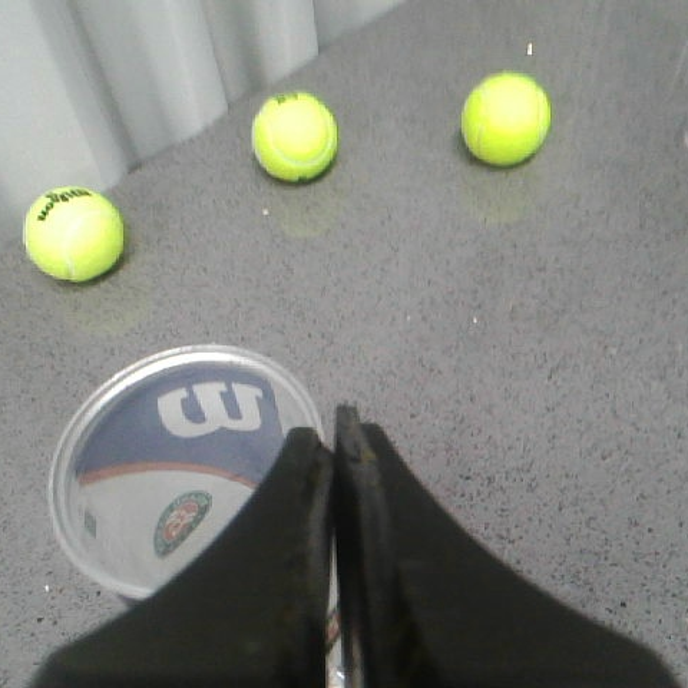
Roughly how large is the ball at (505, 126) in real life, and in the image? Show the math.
Physical size ≈ 6.9 cm
Opposite edges: (505, 72), (505, 165)
Size in the image = 165 - 72 = 93 px
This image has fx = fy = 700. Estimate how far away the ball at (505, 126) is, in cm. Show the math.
Depth = focal length * physical size / size in the image = 700 * 6.9 / 93 = 51.9 cm
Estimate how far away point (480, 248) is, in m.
0.52
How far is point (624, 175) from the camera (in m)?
0.55
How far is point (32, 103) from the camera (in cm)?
52.5
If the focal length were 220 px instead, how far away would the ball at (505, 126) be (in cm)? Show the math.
Depth = focal length * physical size / size in the image = 220 * 6.9 / 93 = 16.3 cm
